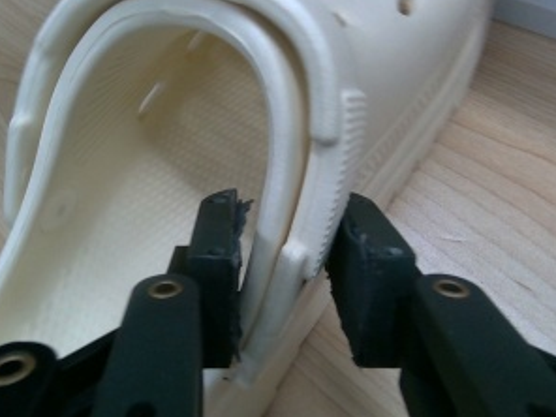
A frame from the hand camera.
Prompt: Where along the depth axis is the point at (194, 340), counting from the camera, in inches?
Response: Looks like 2 in.

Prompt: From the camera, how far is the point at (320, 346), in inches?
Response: Its depth is about 6 in.

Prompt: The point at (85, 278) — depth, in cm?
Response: Around 16 cm.

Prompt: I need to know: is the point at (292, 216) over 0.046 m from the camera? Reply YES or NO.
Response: YES

